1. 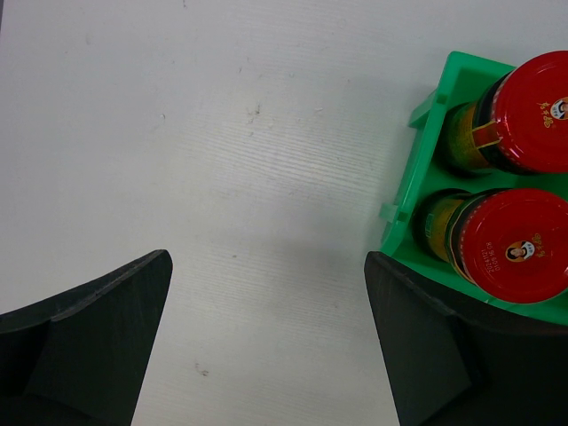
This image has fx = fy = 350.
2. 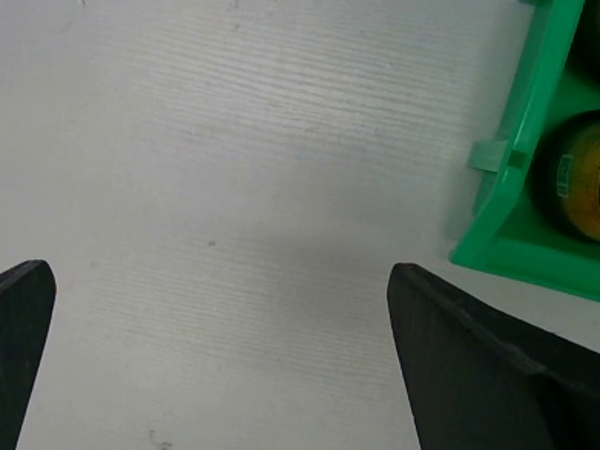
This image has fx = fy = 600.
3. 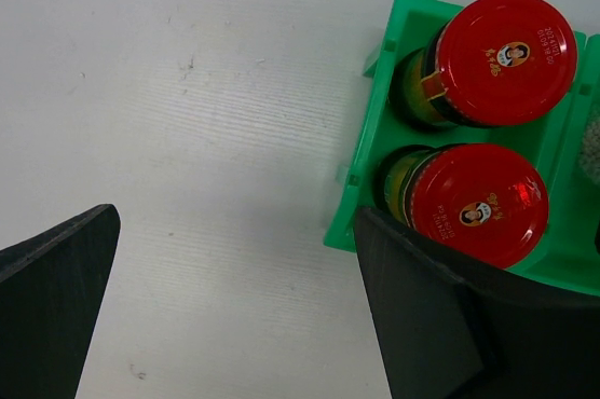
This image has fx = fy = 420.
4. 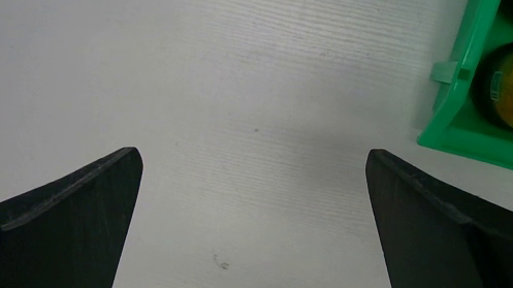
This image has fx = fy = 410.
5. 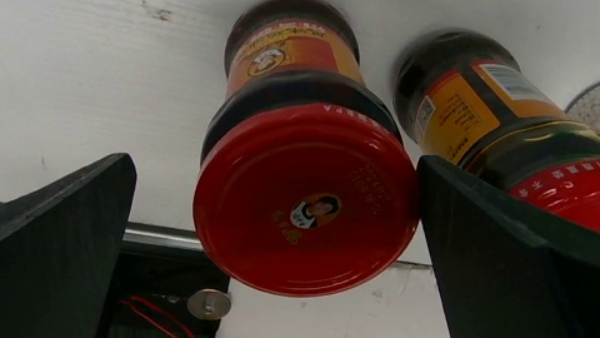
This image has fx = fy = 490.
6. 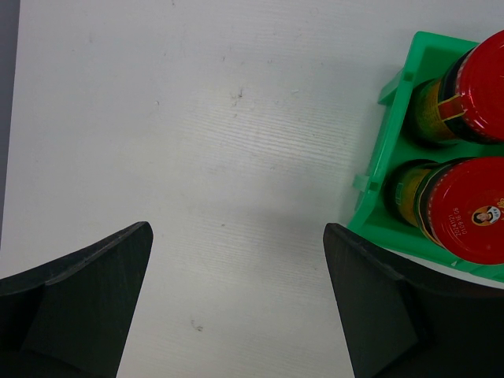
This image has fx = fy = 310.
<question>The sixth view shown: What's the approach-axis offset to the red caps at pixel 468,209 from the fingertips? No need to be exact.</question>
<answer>~3 cm.</answer>
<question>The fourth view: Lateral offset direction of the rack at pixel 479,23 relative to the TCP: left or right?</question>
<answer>Right.</answer>
